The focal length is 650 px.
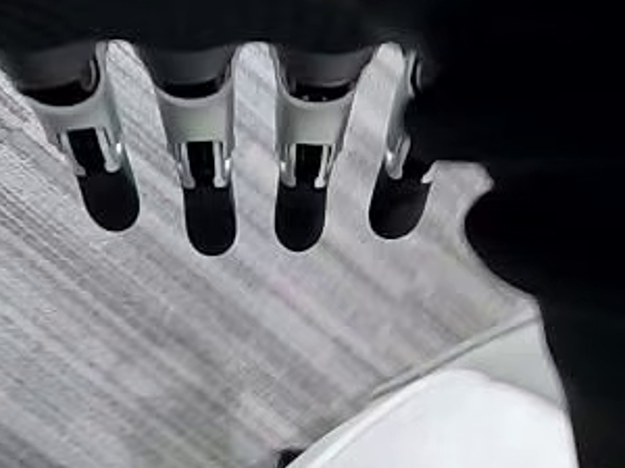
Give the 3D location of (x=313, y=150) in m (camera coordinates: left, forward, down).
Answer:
(0.000, 0.177, -0.021)

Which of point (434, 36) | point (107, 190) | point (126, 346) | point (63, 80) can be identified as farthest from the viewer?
point (126, 346)

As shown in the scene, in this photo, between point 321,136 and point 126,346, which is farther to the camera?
point 126,346

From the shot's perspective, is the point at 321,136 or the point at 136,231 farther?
the point at 136,231

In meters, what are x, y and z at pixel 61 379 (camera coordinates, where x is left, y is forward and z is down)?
(0.222, 0.545, 0.128)

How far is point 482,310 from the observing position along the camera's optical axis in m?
0.739

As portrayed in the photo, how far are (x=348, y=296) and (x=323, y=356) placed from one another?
0.072 meters

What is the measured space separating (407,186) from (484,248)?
0.333 feet

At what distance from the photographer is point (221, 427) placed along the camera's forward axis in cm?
58.7

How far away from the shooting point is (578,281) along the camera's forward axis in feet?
0.215

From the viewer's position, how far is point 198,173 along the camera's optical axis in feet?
0.595

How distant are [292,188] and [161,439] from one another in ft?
1.441

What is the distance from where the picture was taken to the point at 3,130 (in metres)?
0.601

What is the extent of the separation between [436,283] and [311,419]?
0.213 metres

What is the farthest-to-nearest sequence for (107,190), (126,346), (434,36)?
1. (126,346)
2. (107,190)
3. (434,36)

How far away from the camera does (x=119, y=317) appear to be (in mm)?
583

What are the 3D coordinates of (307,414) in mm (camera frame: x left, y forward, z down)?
(4, 622, 177)

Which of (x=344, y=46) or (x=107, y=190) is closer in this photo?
(x=344, y=46)

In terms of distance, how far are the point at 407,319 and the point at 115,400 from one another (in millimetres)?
317

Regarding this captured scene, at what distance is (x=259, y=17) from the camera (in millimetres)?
77

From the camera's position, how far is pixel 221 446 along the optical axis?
1.906 feet

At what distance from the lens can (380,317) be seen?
0.689 meters

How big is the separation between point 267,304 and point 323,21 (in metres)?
0.575
